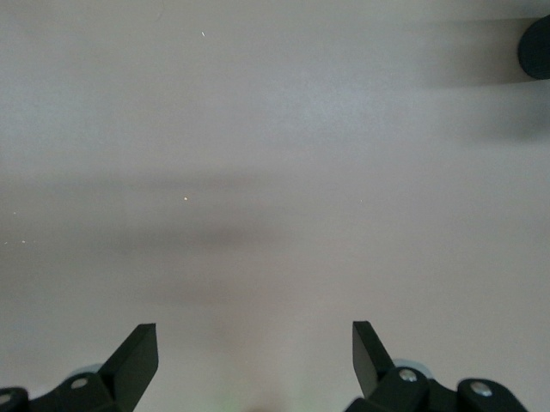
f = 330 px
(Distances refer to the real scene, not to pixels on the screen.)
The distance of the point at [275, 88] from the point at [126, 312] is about 49 cm.
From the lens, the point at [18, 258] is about 61 cm away.
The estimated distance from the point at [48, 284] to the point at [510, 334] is 88 cm.
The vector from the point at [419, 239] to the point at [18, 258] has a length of 73 cm.
